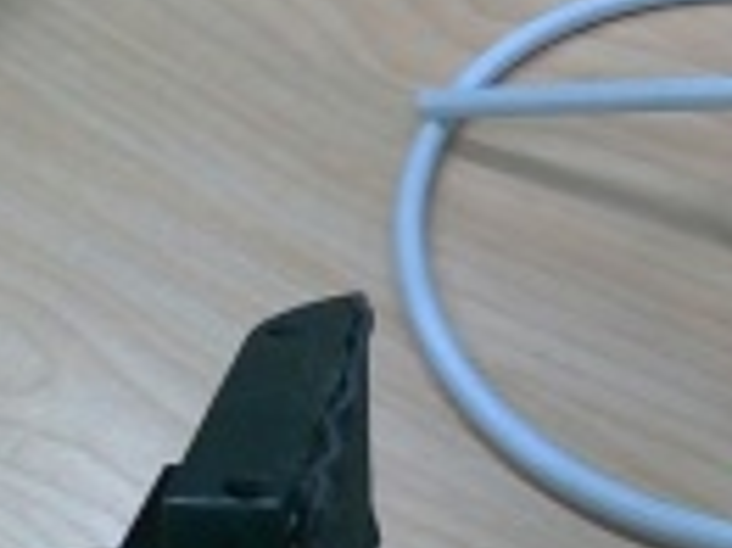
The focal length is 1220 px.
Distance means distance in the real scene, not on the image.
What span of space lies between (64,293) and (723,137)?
12.3 centimetres

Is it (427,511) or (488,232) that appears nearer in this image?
(427,511)

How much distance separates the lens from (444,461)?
18.5 centimetres

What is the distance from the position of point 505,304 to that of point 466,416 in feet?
0.077

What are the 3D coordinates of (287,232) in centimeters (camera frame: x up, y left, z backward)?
(0.7, 1.3, -22.0)

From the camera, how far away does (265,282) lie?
21.3 cm

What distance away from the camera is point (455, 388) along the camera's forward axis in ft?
0.622

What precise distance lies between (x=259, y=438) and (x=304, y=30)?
0.615ft

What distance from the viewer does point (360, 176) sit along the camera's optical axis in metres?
0.228

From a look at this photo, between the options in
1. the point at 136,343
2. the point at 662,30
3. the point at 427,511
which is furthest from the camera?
the point at 662,30

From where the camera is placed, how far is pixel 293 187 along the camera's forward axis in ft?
0.748

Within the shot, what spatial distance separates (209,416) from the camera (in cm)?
8.4

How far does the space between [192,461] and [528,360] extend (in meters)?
0.124

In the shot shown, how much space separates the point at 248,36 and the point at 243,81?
0.014 meters

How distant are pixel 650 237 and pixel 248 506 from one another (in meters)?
0.150

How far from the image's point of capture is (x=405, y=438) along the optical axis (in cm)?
18.9

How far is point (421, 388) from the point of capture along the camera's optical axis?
0.194 m

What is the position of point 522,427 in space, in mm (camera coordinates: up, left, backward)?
(-23, -24, -182)

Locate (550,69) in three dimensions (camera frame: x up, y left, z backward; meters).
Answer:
(0.041, -0.037, -0.241)

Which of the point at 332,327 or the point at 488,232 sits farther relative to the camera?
the point at 488,232

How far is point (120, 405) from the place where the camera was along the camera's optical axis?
0.653ft

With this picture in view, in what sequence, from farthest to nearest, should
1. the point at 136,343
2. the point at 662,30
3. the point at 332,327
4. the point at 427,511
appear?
the point at 662,30, the point at 136,343, the point at 427,511, the point at 332,327

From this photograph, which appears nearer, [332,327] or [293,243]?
[332,327]
